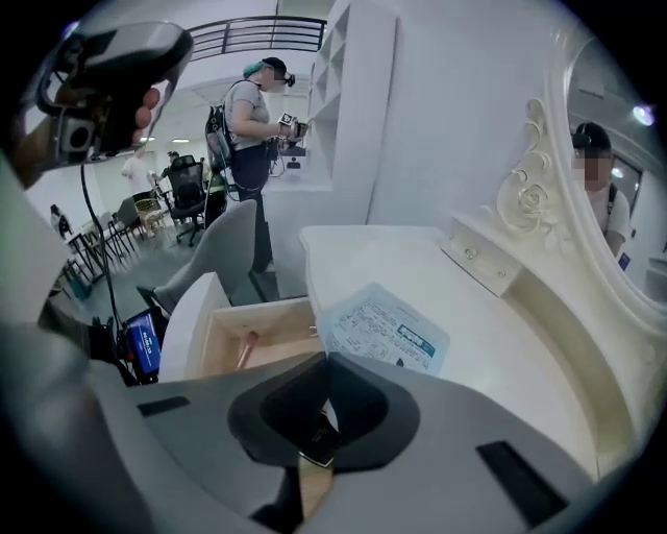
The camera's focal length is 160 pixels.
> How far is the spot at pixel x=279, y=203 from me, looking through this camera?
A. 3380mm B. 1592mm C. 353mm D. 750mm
D.
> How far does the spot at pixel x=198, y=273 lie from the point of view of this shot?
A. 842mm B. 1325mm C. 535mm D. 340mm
D.
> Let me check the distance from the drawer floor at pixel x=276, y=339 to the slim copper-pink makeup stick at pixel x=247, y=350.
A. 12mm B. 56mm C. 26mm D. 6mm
B.
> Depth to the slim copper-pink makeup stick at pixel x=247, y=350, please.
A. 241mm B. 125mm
A.
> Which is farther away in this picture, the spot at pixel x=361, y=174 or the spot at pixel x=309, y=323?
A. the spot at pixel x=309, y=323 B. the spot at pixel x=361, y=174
B.
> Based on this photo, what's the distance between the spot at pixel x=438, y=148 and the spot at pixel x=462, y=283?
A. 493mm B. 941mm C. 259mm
A.
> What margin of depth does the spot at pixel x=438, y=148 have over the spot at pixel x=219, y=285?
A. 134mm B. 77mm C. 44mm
A.
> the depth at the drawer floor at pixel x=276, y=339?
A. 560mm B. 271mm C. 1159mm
B.
